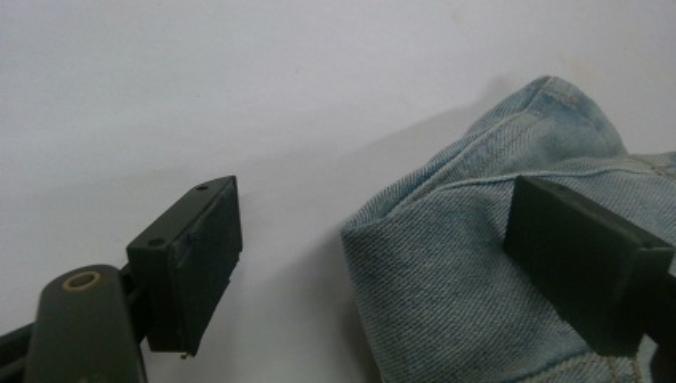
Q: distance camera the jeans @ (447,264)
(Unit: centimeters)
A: Approximately 7.7 cm
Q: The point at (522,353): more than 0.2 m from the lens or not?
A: No
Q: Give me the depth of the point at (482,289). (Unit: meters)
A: Approximately 0.079 m
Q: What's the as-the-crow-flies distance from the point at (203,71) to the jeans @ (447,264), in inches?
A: Approximately 3.9 in
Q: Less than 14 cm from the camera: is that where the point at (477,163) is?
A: Yes
